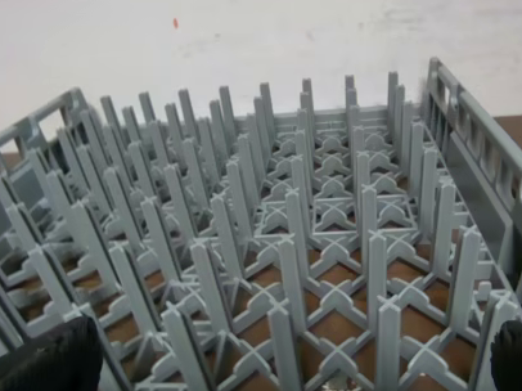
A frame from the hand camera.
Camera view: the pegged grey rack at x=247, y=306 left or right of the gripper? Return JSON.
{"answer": "left"}
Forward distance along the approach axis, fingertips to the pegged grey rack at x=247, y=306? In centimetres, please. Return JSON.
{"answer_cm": 17.0}
